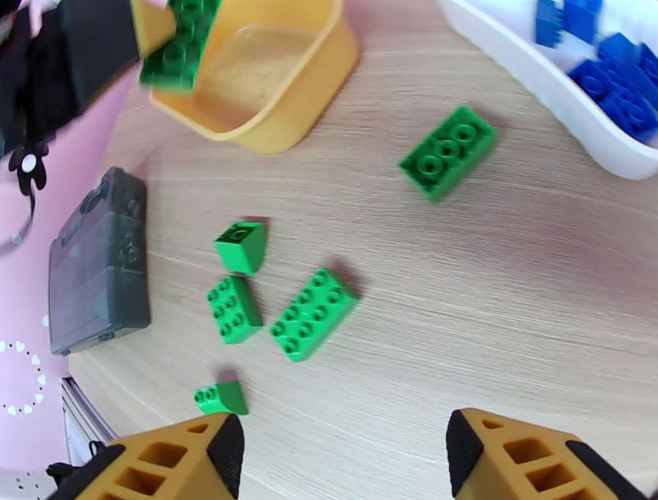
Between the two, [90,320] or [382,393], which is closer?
[382,393]

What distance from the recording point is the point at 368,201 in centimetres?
24.7

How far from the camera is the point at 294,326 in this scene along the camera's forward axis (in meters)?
0.24

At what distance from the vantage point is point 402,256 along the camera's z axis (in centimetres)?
23.1

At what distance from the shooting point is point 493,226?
206 mm

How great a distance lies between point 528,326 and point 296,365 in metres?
0.17

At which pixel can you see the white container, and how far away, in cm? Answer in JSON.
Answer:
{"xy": [560, 90], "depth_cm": 14.5}

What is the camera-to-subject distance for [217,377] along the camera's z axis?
288mm

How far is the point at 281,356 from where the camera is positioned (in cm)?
26.1

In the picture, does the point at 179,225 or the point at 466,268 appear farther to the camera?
the point at 179,225

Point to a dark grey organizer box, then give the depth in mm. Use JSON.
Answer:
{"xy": [99, 258], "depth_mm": 324}

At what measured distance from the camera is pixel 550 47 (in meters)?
0.19

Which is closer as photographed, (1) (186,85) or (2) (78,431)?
(1) (186,85)

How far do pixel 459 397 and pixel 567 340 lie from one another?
78 millimetres

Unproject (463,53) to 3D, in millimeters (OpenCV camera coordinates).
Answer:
(101, -168, 229)

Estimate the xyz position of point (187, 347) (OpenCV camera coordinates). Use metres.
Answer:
(-0.150, 0.086, 0.311)

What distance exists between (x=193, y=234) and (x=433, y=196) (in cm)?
23.8

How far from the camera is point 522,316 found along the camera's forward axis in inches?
7.45

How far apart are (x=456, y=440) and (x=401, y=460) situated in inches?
6.00
